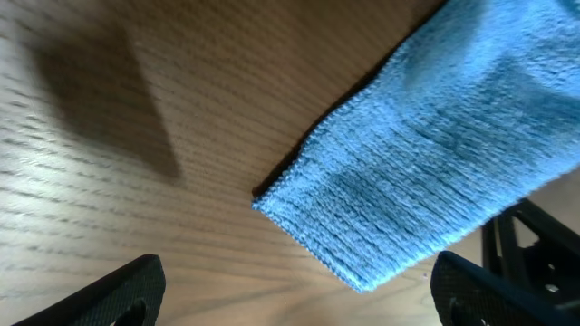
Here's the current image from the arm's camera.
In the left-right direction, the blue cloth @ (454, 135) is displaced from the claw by 7.9 centimeters to the right.
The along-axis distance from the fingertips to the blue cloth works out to 6.2 centimeters.
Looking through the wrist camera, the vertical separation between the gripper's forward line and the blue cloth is 2.2 centimeters up.
